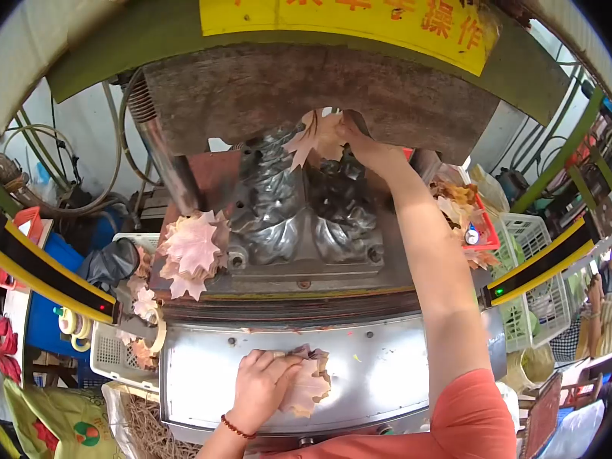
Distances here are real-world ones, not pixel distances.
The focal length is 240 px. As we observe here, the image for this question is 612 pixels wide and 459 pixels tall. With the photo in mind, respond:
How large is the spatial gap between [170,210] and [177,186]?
0.228ft

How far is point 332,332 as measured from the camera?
1.342ft

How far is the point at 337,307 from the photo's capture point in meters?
0.361

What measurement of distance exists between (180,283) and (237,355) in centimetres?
16.5

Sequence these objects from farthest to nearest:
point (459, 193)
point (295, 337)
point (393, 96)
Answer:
point (459, 193), point (295, 337), point (393, 96)

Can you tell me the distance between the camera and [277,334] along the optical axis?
0.382m

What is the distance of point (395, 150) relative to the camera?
0.273 meters

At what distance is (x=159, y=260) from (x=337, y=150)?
13.10 inches

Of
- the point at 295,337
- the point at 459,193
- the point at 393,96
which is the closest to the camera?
the point at 393,96

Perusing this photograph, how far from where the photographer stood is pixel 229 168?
0.426 m

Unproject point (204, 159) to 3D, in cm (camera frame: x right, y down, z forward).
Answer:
(-20.4, -14.3, 43.3)

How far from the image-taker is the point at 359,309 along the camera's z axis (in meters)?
0.367

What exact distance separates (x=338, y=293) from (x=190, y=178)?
11.11 inches

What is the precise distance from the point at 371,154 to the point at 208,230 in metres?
0.246

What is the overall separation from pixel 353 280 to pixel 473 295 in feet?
0.552

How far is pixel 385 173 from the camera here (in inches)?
11.16

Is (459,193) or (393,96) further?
(459,193)

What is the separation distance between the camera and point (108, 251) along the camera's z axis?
1.805 feet

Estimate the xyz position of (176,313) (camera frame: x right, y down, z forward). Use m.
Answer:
(-0.217, 0.140, 0.335)

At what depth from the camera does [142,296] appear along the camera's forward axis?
55.5 cm

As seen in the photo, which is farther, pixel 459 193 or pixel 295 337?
pixel 459 193

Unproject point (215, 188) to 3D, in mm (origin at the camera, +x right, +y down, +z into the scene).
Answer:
(-163, -74, 399)
